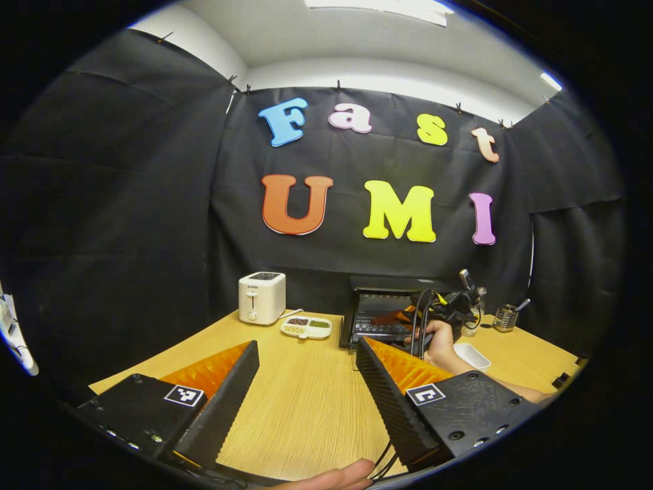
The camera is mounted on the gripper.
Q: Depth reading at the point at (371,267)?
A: Around 84.9 centimeters.
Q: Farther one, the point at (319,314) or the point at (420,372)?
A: The point at (319,314).
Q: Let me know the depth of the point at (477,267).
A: Around 83.0 centimeters.
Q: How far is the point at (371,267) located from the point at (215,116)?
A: Around 102.6 centimeters.
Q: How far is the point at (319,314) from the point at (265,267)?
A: Around 30.2 centimeters.
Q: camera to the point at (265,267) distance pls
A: Around 84.8 centimeters.
